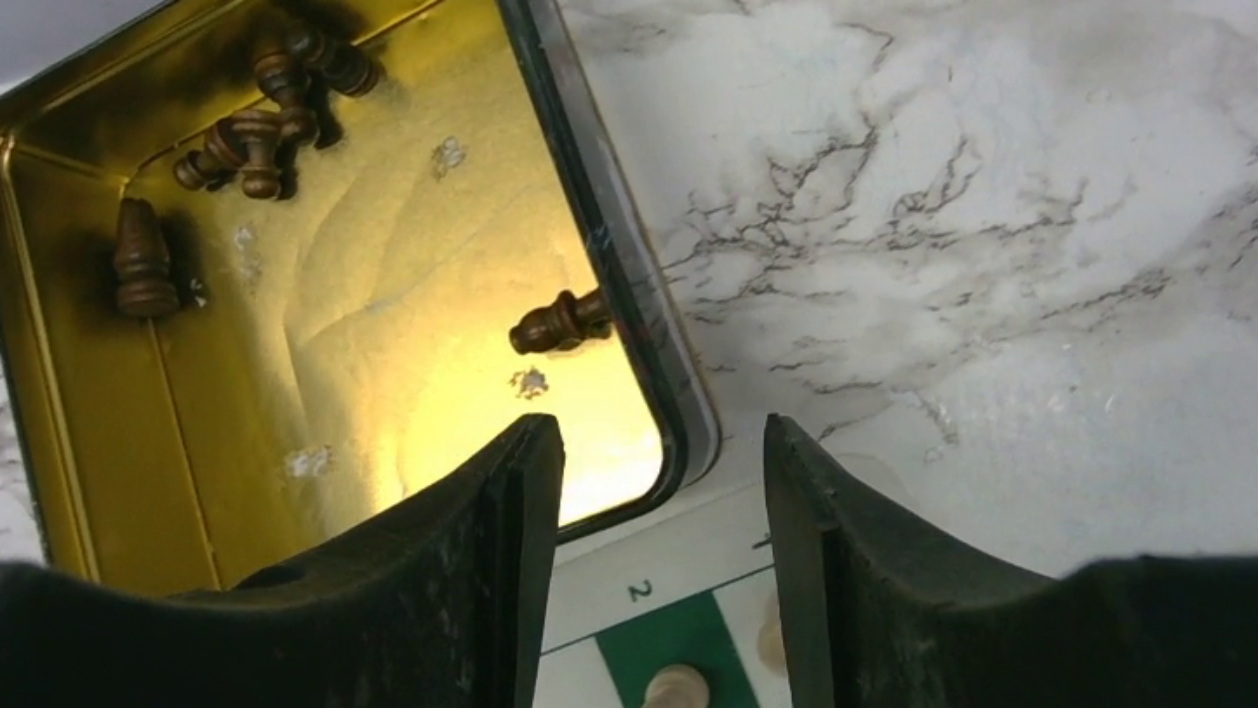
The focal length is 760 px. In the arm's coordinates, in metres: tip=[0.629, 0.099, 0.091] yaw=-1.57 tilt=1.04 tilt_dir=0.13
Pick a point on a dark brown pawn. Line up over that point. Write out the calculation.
Dark brown pawn: at (141, 256)
Spot straight below the gripper: (682, 433)
Offset right in the image ≈ -0.187 m
Offset up in the image ≈ 0.060 m
Image right, in the arm's axes = (cos(yaw), sin(yaw)) = (cos(-1.57), sin(-1.57)) = (0.001, -1.000)
Image up, in the arm's axes = (-sin(yaw), cos(yaw)) = (1.000, 0.001)
Move = offset right * image right + offset up * image up = -0.187 * (0.001, -1.000) + 0.060 * (1.000, 0.001) = (0.060, 0.187) m
New position = tip + move = (0.629, 0.099) + (0.060, 0.187) = (0.689, 0.286) m
Distance to move = sqrt(0.060^2 + 0.187^2) = 0.196 m
Lined up to begin with (within 0.02 m)? 0.196 >= 0.02, so no
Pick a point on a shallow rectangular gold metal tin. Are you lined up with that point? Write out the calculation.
Shallow rectangular gold metal tin: at (234, 425)
Spot straight below the gripper: (682, 433)
Offset right in the image ≈ -0.163 m
Offset up in the image ≈ 0.006 m
Image right, in the arm's axes = (cos(yaw), sin(yaw)) = (cos(-1.57), sin(-1.57)) = (0.001, -1.000)
Image up, in the arm's axes = (-sin(yaw), cos(yaw)) = (1.000, 0.001)
Move = offset right * image right + offset up * image up = -0.163 * (0.001, -1.000) + 0.006 * (1.000, 0.001) = (0.006, 0.163) m
New position = tip + move = (0.629, 0.099) + (0.006, 0.163) = (0.635, 0.262) m
Distance to move = sqrt(0.006^2 + 0.163^2) = 0.163 m
Lined up (within 0.02 m)? 0.163 >= 0.02, so no
